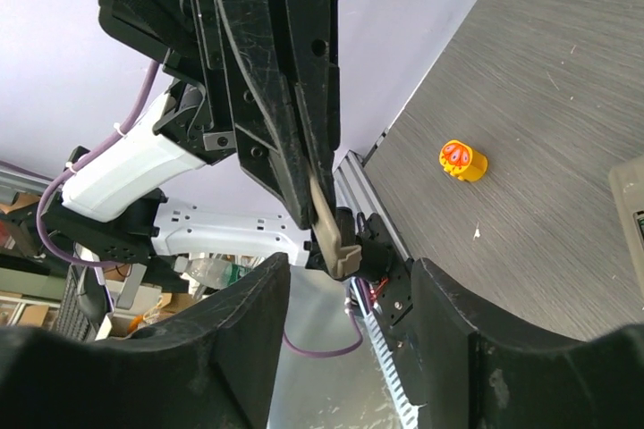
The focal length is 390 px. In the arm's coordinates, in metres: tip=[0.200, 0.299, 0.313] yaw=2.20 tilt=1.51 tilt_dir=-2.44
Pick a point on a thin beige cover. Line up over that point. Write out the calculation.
Thin beige cover: at (328, 224)
Spot straight below the gripper: (350, 259)
Error right in the picture ≈ -0.002 m
Error up in the picture ≈ 0.013 m
Picture right, in the arm's axes = (cos(yaw), sin(yaw)) = (cos(2.20), sin(2.20)) = (-0.589, 0.808)
Picture up, in the arm's axes = (-sin(yaw), cos(yaw)) = (-0.808, -0.589)
Move = error right · picture right + error up · picture up = -0.002 · (-0.589, 0.808) + 0.013 · (-0.808, -0.589) = (-0.009, -0.009) m
Goal = tip + move = (0.200, 0.299) + (-0.009, -0.009) = (0.191, 0.290) m
Length of the move = √((-0.009)² + (-0.009)²) = 0.013 m
Lined up before the move (within 0.02 m)? 0.013 < 0.02, so yes
